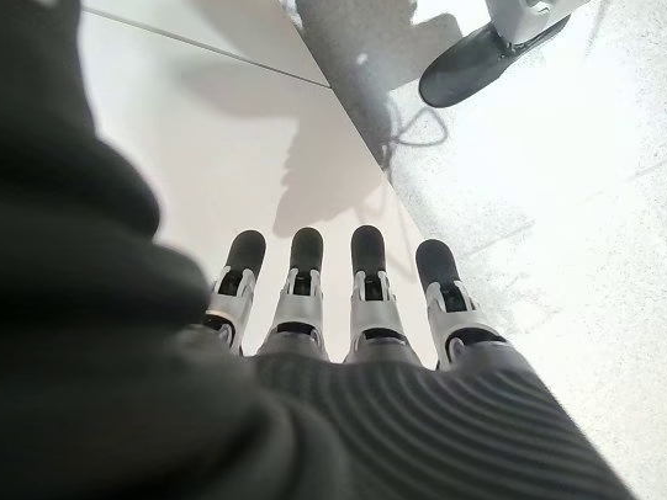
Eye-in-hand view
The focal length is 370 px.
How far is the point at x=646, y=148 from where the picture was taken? about 47.5 cm
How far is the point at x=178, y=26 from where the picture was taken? about 22.3 cm
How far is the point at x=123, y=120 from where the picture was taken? about 14.7 cm
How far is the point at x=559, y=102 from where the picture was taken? about 49.0 cm
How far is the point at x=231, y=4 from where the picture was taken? about 31.4 cm
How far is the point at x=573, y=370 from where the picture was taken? about 56.1 cm
